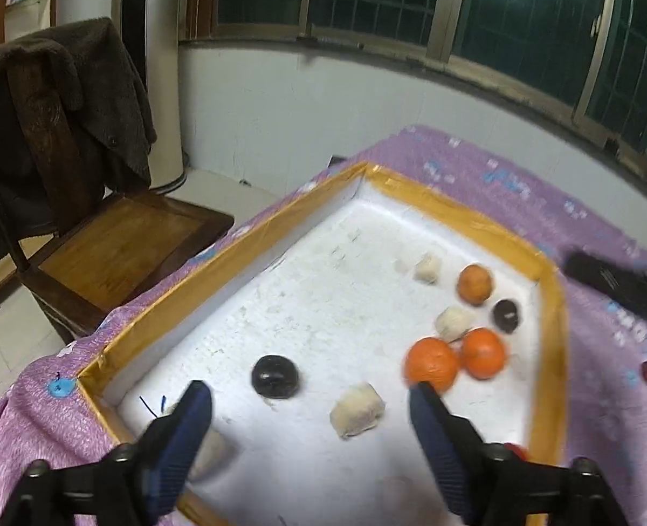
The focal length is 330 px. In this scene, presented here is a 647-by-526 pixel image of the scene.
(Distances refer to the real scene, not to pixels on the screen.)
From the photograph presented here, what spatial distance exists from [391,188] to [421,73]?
1060mm

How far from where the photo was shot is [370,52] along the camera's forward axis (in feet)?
3.686

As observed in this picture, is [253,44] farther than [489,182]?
Yes

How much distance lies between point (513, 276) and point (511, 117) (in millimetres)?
1049

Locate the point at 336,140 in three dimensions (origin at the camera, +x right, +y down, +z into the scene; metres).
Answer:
(0.061, -0.549, 1.419)

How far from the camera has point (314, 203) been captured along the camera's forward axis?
26.5 cm

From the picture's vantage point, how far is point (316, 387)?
17.7 centimetres

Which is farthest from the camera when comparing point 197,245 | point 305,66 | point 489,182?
point 305,66

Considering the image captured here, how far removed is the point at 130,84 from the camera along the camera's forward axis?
648mm

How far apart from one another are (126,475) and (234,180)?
1.920 m

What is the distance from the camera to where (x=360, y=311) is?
226 mm

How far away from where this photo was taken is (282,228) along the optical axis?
0.235 metres

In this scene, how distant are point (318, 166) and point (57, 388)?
4.942 feet

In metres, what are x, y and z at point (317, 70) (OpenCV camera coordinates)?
(-0.019, -0.833, 1.264)

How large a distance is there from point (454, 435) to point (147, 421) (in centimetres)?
14.6

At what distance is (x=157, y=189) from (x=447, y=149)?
5.300 ft

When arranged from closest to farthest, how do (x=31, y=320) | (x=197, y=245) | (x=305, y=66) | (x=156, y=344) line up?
1. (x=156, y=344)
2. (x=197, y=245)
3. (x=31, y=320)
4. (x=305, y=66)

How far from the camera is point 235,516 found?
4.53 inches

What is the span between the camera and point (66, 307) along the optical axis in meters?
0.494

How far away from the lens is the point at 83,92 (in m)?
0.541

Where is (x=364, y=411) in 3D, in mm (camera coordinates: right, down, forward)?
(21, 73, 153)
